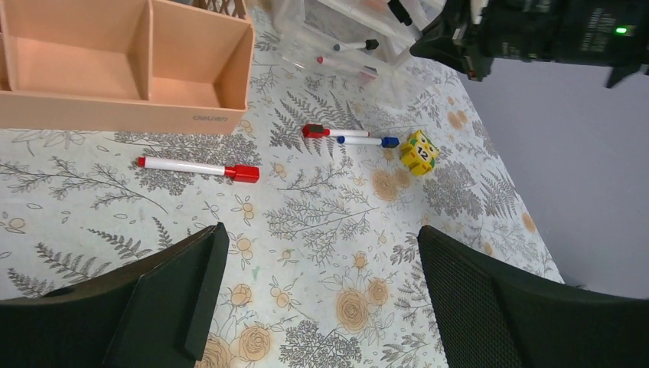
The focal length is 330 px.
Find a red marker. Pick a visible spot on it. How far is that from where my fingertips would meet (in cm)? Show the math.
Where the fingertips would meet: pixel (321, 229), depth ~ 14.9 cm
Red marker: pixel (242, 172), depth ~ 31.2 cm
Ahead = object depth - fingertip depth = 31.2 - 14.9 = 16.3 cm
Right of the fingertips ~ -7.7 cm
Down from the fingertips ~ -3.3 cm
Total distance = sqrt(ahead**2 + right**2 + down**2) = sqrt(16.3**2 + (-7.7)**2 + (-3.3)**2) = 18.3 cm
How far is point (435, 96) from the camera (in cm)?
62.7
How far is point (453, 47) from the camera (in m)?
0.342
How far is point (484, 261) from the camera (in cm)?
9.8
